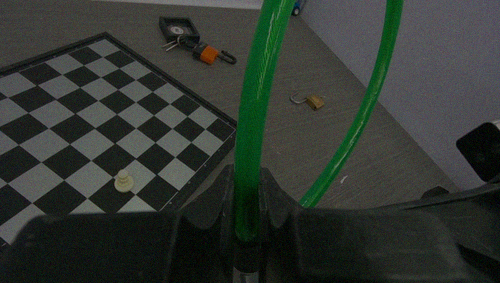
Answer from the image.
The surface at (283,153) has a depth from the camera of 17.7 inches.
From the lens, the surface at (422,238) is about 1.3 inches away.
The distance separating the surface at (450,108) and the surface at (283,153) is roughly 16.5 inches.
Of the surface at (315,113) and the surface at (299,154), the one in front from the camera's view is the surface at (299,154).
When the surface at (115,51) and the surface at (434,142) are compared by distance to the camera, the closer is the surface at (115,51).
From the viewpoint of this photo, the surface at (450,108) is 22.2 inches away.
